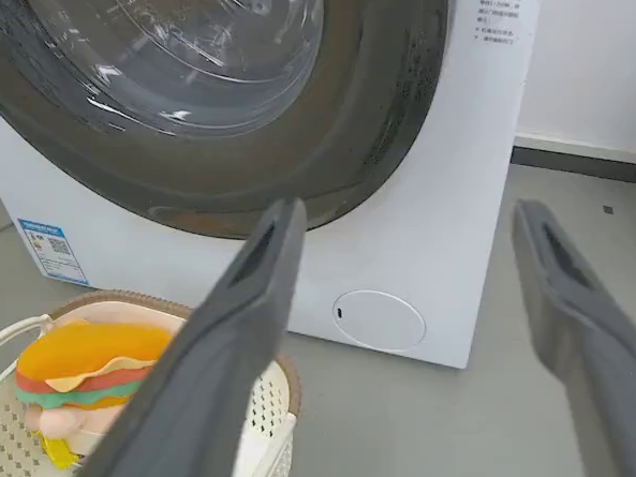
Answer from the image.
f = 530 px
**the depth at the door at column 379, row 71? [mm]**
367 millimetres

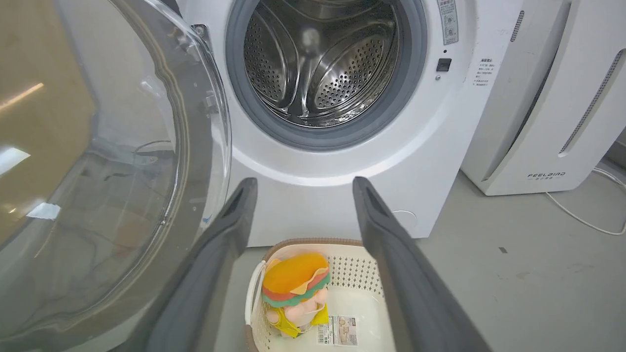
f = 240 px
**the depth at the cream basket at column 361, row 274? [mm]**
552 millimetres

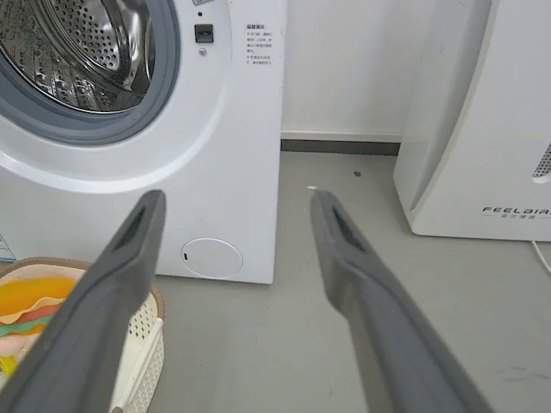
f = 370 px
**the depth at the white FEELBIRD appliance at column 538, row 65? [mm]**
572 millimetres

